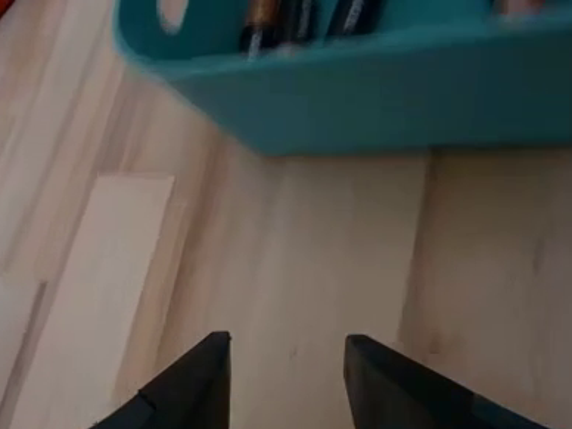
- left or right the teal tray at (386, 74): right
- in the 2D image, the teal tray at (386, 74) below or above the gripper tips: above
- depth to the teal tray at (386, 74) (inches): 4
